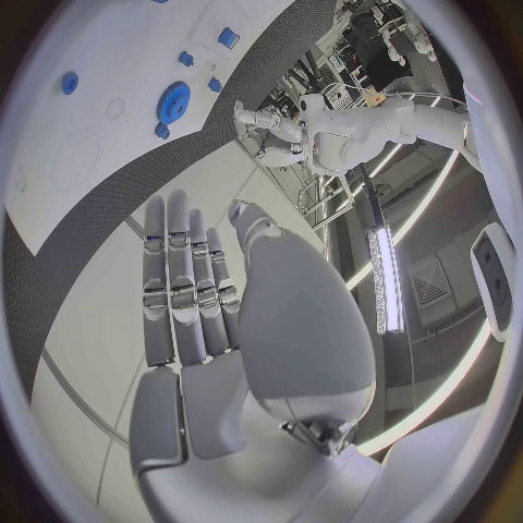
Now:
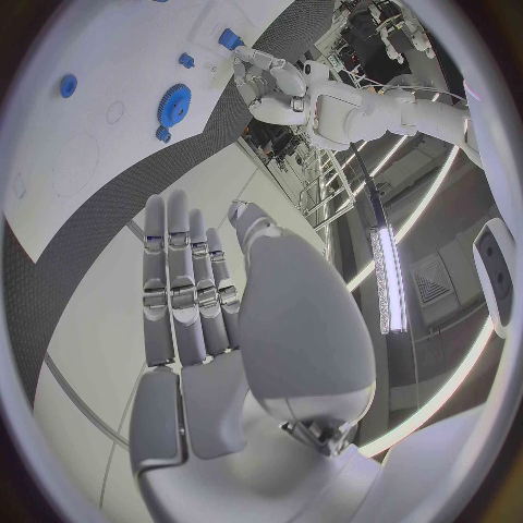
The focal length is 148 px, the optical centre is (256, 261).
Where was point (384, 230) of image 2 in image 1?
[381, 231]
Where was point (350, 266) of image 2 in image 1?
[348, 266]
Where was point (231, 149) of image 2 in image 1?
[230, 147]
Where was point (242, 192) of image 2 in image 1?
[241, 190]
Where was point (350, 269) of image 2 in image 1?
[348, 269]
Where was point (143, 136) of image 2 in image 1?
[142, 133]
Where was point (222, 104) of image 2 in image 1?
[222, 101]
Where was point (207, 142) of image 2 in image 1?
[206, 139]
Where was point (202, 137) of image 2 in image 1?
[201, 134]
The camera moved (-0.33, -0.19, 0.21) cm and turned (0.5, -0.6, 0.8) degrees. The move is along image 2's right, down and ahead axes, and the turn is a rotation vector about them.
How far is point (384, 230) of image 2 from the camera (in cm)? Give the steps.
Match in image 1: (381, 231)
Lens distortion: too large to triangulate
Depth ≈ 51.6 cm
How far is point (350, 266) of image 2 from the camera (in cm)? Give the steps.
Match in image 1: (348, 266)
Lens distortion: too large to triangulate
Depth ≈ 209.4 cm
